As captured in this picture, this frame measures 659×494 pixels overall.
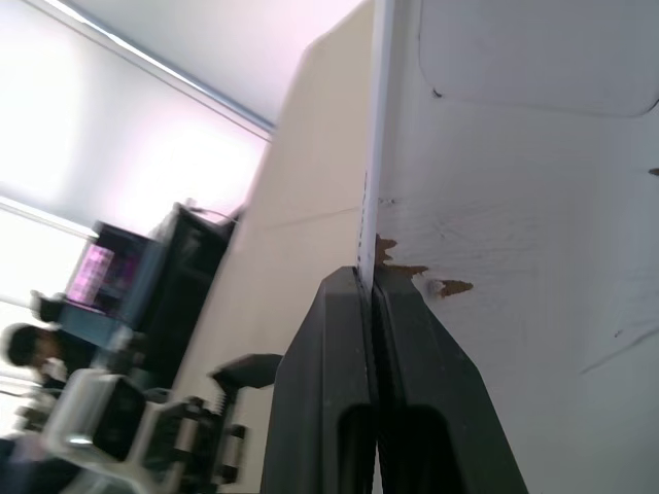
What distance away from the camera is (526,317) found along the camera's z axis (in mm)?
111

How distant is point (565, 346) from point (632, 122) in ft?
0.25

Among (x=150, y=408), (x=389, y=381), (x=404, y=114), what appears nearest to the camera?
(x=389, y=381)

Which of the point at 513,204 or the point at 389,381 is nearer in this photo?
the point at 389,381

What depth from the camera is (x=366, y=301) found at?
0.08m

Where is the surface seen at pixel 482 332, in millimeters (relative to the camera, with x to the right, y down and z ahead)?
(43, 23, 109)

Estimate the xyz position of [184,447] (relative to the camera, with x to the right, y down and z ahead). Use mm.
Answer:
(-91, 131, 264)

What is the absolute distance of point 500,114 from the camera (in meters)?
0.12

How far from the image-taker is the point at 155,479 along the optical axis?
25.8cm

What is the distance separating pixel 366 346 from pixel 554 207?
0.08 m

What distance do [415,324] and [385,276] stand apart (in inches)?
0.58

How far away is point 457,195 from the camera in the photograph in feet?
0.37

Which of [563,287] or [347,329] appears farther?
[563,287]

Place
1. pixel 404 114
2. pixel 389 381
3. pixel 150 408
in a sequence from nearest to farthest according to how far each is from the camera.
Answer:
pixel 389 381 → pixel 404 114 → pixel 150 408

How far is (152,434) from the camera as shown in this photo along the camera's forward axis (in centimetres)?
25.9

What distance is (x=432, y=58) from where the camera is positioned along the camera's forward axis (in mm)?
113

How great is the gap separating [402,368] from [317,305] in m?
0.02

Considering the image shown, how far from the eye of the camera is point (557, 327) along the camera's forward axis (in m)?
0.11

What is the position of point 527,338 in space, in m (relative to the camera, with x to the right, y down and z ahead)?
(0.056, 0.025, 0.111)

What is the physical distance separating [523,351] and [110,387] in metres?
0.23

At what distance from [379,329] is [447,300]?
4.3 centimetres

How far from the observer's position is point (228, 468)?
25.9 centimetres

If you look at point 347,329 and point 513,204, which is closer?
point 347,329
